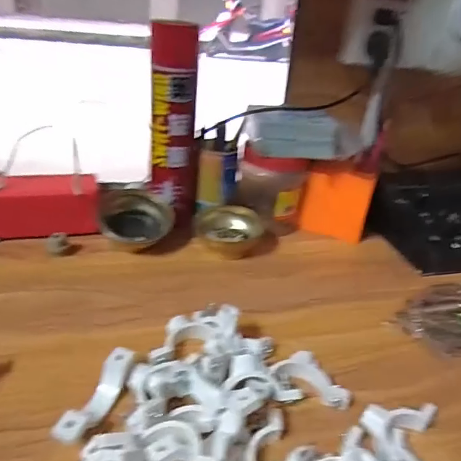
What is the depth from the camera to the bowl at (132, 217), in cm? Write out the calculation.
Edges: (99, 220), (174, 220)
Actual span across the line of sight ≈ 10.3 cm
Apparent span = 174 - 99 = 75 px
Focal length ≈ 420 px
Depth = focal length × actual span / apparent span = 420 × 10.3 / 75 = 57.7 cm
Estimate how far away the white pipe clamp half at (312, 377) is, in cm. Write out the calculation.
Edges: (289, 357), (346, 408)
Actual span across the line of sight ≈ 7.1 cm
Apparent span = √((346 - 289)² + (408 - 357)²) = 76 px
Depth = focal length × actual span / apparent span = 420 × 7.1 / 76 = 39.2 cm
